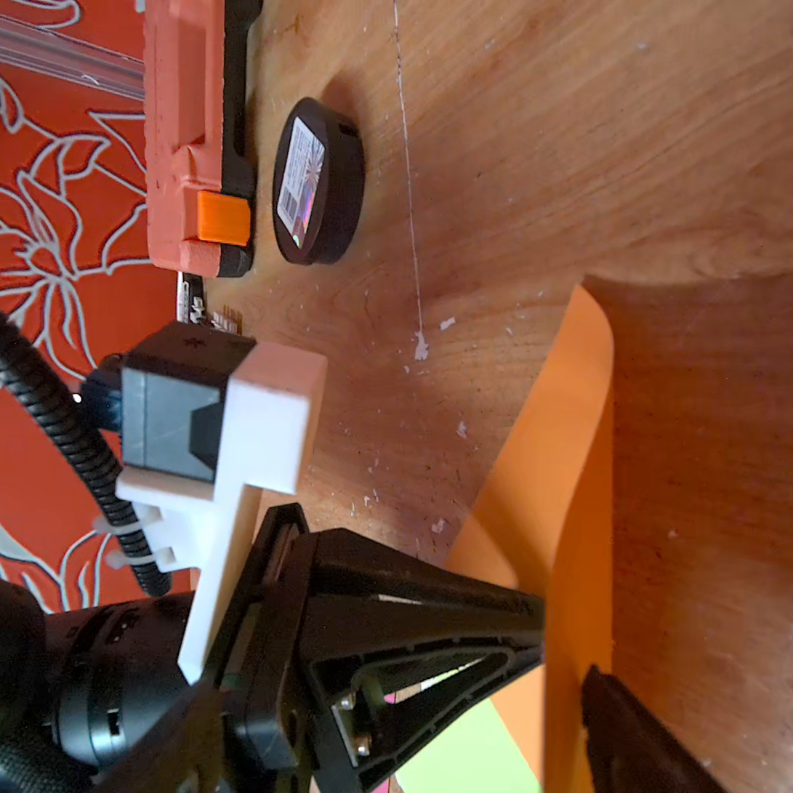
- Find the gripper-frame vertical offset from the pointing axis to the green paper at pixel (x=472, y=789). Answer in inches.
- 5.2 inches down
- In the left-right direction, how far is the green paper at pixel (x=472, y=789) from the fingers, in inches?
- 1.1 inches to the right
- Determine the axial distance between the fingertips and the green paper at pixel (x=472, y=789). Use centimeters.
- ~6.0 centimeters
